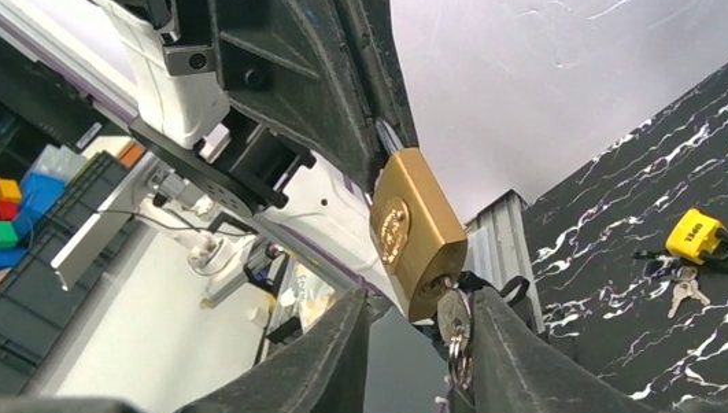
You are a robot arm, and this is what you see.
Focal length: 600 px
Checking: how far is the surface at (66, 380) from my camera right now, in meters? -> 2.34
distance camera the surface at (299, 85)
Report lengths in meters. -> 0.19
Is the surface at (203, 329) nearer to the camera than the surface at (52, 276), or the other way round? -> surface at (52, 276)
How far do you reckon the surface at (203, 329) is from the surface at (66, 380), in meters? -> 0.73
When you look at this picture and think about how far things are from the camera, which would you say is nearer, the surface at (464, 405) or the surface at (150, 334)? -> surface at (464, 405)
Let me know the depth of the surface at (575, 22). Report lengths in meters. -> 0.75
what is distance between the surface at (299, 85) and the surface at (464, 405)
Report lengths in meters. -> 0.56
